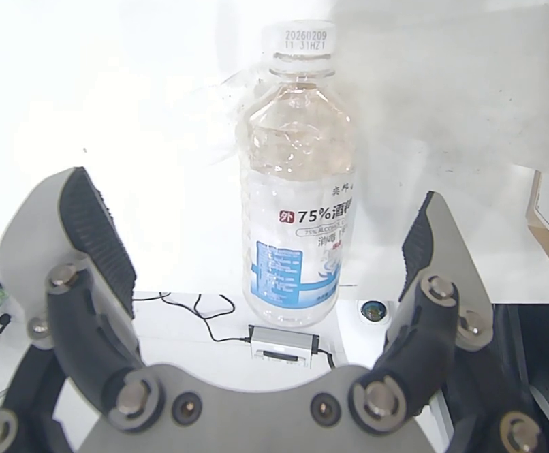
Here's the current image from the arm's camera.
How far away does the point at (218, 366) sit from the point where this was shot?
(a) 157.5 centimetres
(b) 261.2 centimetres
a
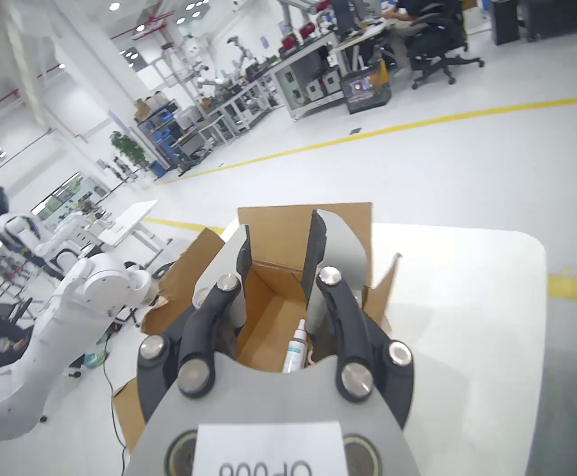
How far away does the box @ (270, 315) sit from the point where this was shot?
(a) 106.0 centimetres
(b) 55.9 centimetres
b
